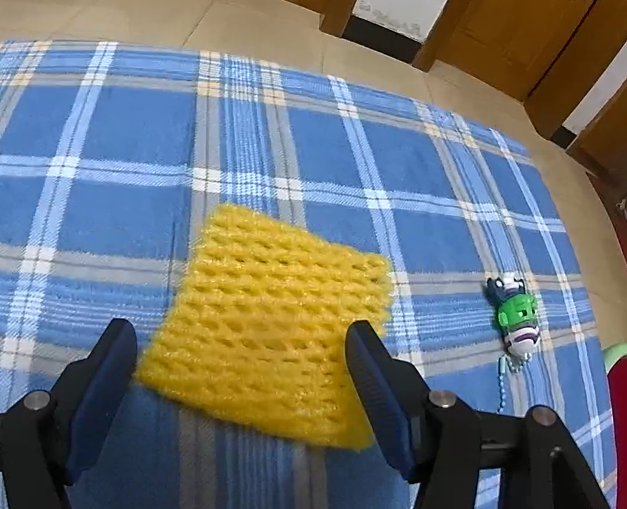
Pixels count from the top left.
Q1. Is the spot at (484, 11) nearer the camera than the spot at (281, 453) is?
A1. No.

Q2. How far do you reckon the spot at (281, 453) is from the spot at (273, 91)?
A2. 18.9 cm.

Q3. Is it the spot at (119, 375) or the spot at (522, 449) that's farther from the camera?
A3. The spot at (119, 375).

Q4. What depth does the camera see the spot at (208, 202) at?
A4. 15.3 cm.

